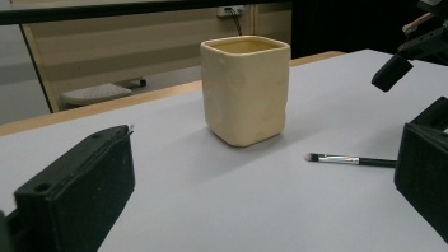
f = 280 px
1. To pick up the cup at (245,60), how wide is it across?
Close to 9.6 centimeters.
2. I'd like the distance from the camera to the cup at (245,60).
Looks like 26.6 centimeters.
